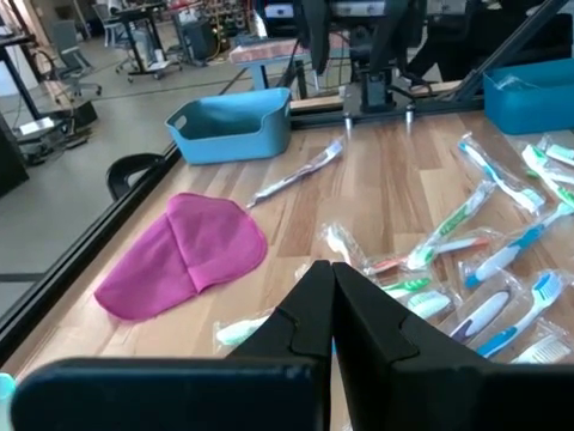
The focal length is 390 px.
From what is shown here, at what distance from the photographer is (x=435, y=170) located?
1.700ft

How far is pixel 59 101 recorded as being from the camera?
467.5 cm

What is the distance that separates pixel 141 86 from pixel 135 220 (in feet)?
17.882

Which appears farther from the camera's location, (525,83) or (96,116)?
(96,116)

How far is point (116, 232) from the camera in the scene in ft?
1.754

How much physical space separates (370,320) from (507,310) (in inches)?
11.45

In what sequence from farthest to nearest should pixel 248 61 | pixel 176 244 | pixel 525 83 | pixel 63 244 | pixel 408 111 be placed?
pixel 63 244 → pixel 248 61 → pixel 408 111 → pixel 525 83 → pixel 176 244

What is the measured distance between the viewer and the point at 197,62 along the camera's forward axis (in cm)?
573.4

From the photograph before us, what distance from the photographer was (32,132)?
3946 mm

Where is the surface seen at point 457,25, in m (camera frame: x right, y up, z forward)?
(0.153, 0.170, 0.343)

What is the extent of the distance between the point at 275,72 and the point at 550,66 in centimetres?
152.6

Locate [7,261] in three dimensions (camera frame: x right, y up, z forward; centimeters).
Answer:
(-170.2, -28.1, 237.1)

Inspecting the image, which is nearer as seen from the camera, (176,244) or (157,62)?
(176,244)

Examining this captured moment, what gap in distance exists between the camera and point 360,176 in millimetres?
544

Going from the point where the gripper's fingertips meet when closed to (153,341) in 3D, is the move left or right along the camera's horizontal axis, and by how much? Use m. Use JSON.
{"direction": "left", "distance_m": 0.134}

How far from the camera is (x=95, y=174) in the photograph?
131.61 inches

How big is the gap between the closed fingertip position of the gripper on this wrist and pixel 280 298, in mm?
267

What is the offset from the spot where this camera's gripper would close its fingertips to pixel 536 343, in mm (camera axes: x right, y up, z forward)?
(168, -72, 164)

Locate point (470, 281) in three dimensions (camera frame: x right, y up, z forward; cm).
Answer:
(16.2, -5.9, 33.7)

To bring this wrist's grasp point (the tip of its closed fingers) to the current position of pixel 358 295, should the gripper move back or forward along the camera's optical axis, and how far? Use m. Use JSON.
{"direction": "back", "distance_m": 0.026}

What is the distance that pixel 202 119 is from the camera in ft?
2.466

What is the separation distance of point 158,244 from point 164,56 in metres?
5.915

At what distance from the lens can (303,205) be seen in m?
0.506

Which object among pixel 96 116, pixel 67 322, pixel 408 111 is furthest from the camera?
pixel 96 116

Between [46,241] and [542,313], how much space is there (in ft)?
9.233

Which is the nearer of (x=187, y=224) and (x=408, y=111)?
(x=187, y=224)

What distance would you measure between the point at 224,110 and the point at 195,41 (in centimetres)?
543.6
